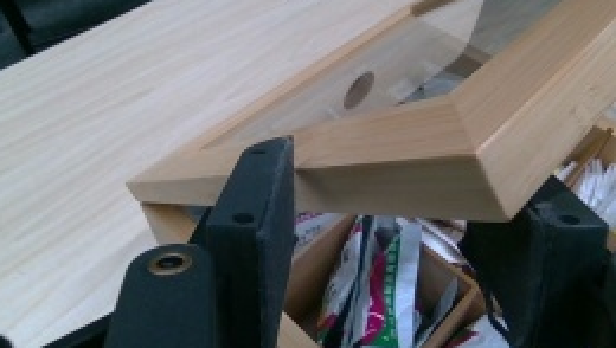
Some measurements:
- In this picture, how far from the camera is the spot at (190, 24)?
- ~49.3 centimetres.
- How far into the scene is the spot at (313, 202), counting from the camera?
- ~12.3 centimetres.
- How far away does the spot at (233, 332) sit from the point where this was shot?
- ~7.9 centimetres.
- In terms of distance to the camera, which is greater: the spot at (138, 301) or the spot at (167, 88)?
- The spot at (167, 88).
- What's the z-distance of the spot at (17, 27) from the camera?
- ~116.9 centimetres.
